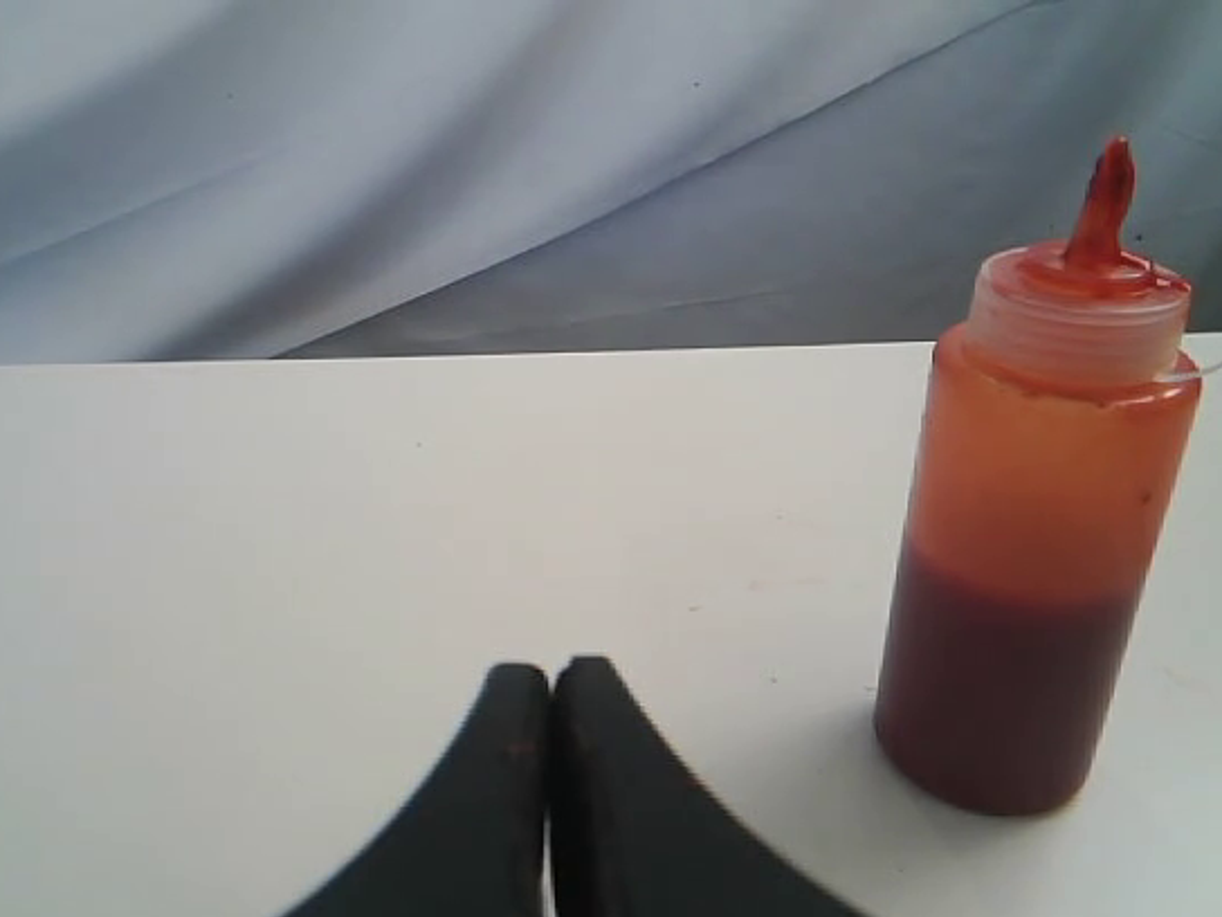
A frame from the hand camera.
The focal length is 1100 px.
Operator: Whats the length of the bottle
Answer in inches.
Robot: 8.0 in
Operator: Need depth of the bottle from the camera. Answer in inches.
Robot: 11.5 in
